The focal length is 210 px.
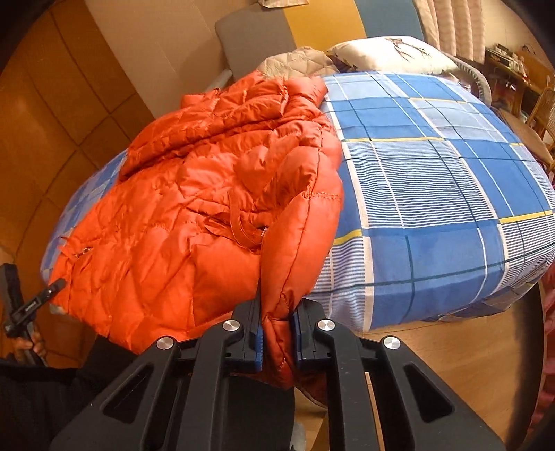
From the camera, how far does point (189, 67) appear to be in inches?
43.66

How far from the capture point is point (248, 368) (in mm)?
66

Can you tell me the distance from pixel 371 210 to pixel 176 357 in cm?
20.5

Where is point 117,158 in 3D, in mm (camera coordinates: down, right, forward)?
(-300, -644, 643)

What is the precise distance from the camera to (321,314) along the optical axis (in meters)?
0.088

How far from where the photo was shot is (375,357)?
0.211 ft

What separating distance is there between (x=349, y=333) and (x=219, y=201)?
200 millimetres

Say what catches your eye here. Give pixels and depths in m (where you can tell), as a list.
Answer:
- white pillow (392,56)
- plaid cover (434,194): 0.193 m

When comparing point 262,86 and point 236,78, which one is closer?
point 262,86

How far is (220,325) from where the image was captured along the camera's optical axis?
7.6cm

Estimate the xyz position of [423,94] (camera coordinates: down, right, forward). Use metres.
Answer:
(-0.315, 0.329, 0.326)

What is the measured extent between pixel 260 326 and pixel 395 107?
43.6cm

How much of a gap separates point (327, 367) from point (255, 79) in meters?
0.554

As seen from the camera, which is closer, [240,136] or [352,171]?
[352,171]

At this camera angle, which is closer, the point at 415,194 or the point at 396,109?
the point at 415,194

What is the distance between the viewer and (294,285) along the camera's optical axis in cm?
9.4

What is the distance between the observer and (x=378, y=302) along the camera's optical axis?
0.158 m

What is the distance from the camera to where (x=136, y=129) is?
4.151 feet
